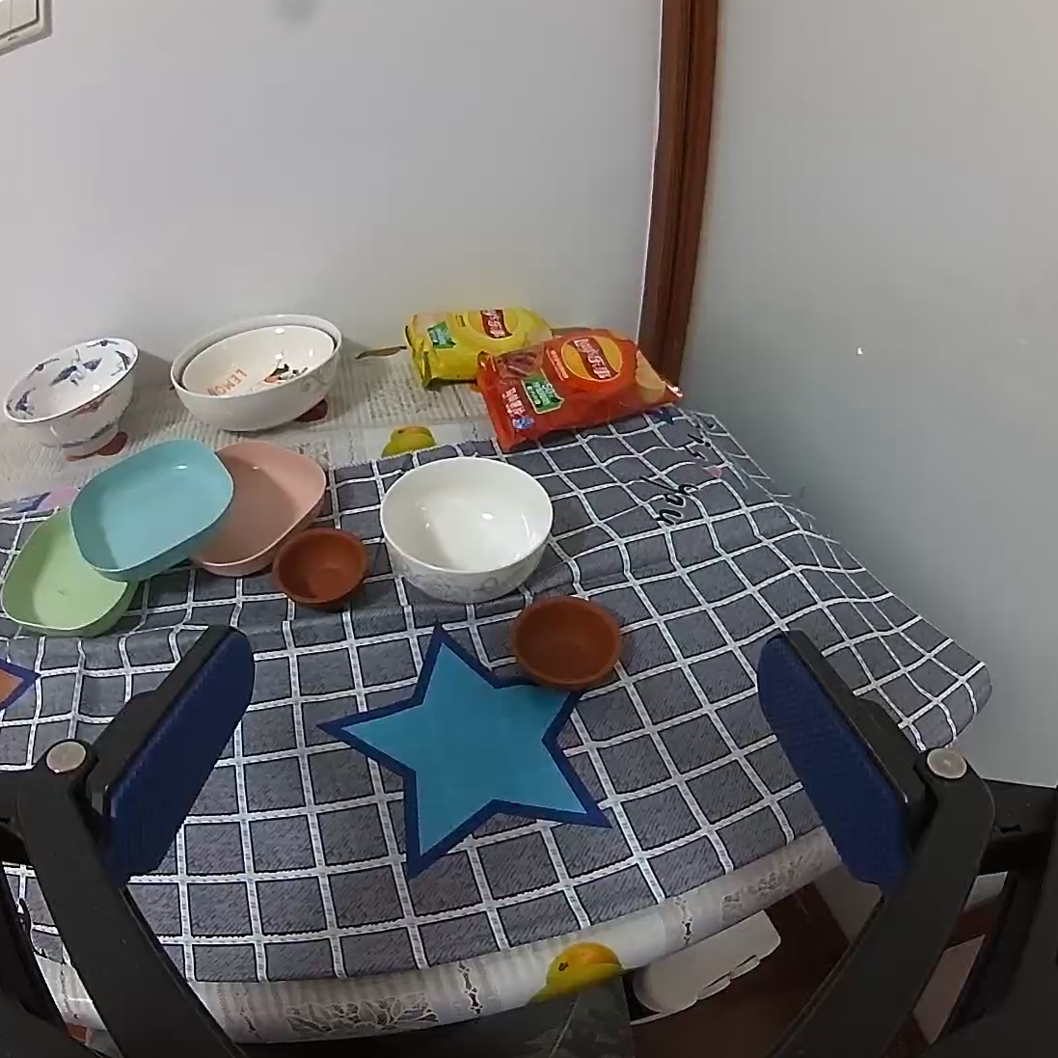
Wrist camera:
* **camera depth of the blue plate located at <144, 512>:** 17.1 in.
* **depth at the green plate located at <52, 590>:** 15.6 in.
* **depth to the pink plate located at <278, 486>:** 20.0 in.
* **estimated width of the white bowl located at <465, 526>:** 4.7 in.
